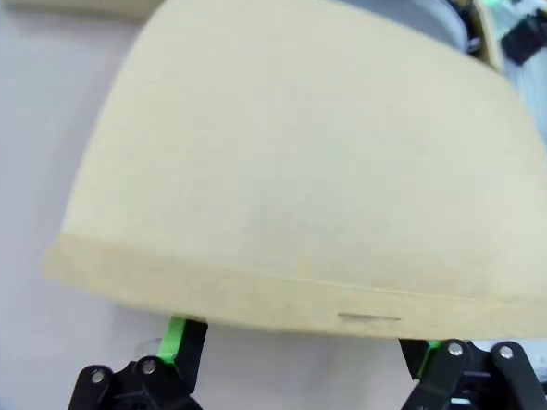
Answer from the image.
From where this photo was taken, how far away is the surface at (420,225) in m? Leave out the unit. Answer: 0.138
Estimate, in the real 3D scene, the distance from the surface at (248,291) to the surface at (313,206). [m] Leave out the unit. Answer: 0.044
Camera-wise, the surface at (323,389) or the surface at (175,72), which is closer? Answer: surface at (175,72)
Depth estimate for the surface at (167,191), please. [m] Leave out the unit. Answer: 0.126
